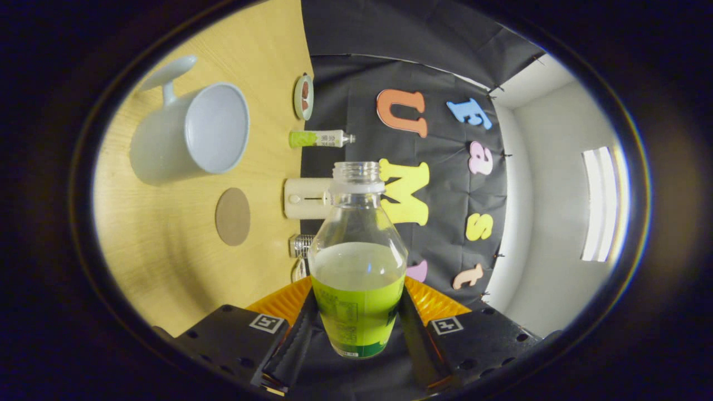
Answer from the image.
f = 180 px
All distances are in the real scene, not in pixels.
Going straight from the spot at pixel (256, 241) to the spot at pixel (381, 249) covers 15.5 in.
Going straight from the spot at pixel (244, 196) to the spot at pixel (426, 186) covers 32.1 in.
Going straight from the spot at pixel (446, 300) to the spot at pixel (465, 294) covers 55.6 in.
